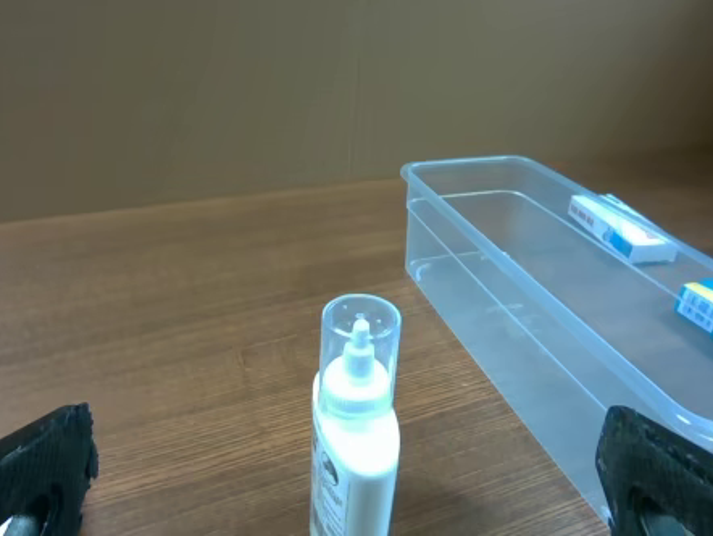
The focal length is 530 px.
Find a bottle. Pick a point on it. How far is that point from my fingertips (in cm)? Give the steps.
Where the fingertips would meet: pixel (345, 432), depth ≈ 9.5 cm
Bottle: pixel (354, 383), depth ≈ 18.7 cm
Ahead = object depth - fingertip depth = 18.7 - 9.5 = 9.2 cm
Right of the fingertips ≈ 0.2 cm
Down from the fingertips ≈ 1.5 cm
Straight-line distance = √(ahead² + right² + down²) = √(9.2² + 0.2² + 1.5²) = 9.3 cm
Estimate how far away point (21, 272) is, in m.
0.465
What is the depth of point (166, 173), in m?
0.579
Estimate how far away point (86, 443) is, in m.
0.094
